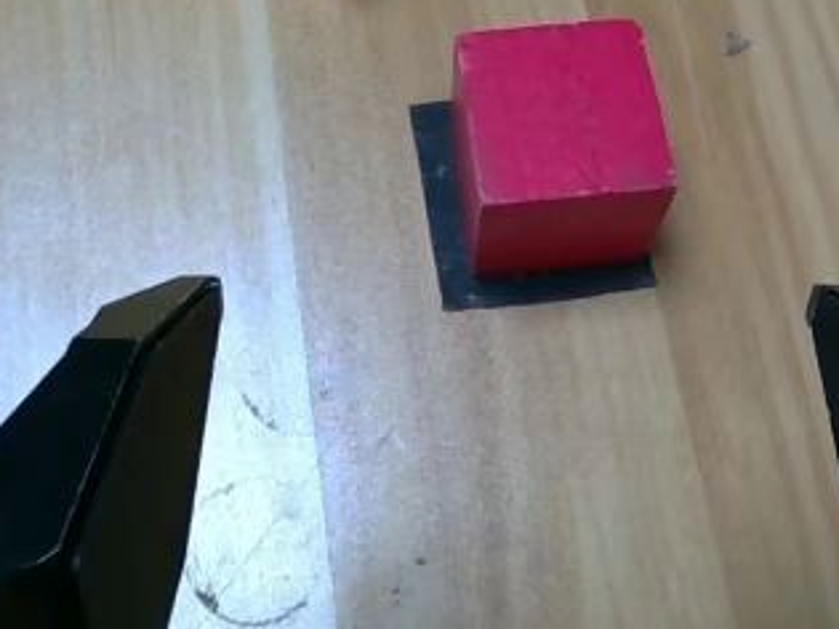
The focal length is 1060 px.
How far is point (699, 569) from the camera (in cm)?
21.8
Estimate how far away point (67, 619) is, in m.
0.08
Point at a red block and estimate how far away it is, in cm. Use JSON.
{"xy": [563, 153], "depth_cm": 21.1}
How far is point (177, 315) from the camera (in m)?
0.11
